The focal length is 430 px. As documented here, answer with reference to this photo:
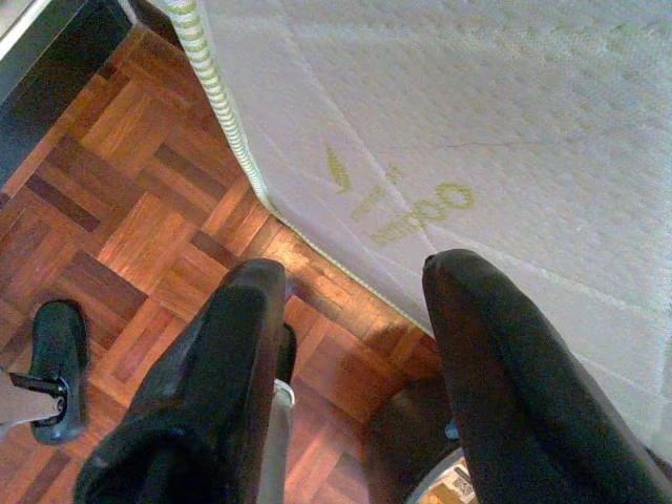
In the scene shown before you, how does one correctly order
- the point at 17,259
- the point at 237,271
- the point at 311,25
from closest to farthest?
the point at 237,271
the point at 311,25
the point at 17,259

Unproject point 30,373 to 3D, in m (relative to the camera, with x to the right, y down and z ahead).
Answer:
(-0.451, 0.186, 0.626)

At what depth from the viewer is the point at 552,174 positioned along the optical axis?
138 mm

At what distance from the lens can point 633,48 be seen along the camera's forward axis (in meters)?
0.09

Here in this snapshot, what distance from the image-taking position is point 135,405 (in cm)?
6.2

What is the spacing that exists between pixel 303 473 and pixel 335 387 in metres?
0.14

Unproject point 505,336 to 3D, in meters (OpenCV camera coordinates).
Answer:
(0.027, 0.014, 0.067)

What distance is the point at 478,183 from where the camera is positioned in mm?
166

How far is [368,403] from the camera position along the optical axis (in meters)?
0.68

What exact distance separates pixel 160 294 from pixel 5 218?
263 mm

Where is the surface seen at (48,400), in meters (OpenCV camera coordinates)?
(-0.401, 0.214, 0.590)

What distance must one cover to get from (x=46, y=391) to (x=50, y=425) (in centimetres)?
6.0

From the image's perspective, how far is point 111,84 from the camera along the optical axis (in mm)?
668

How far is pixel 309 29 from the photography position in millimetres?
156

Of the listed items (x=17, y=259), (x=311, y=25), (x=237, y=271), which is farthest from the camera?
(x=17, y=259)

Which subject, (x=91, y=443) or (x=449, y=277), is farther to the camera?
(x=91, y=443)

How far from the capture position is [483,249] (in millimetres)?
207

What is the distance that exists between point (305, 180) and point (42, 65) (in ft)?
1.77

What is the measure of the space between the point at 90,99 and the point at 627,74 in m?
0.75

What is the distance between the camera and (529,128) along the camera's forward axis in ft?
0.42

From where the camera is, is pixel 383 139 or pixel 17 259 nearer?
pixel 383 139

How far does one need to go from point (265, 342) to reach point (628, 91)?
10.2 cm

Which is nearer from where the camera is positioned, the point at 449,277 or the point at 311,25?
the point at 449,277
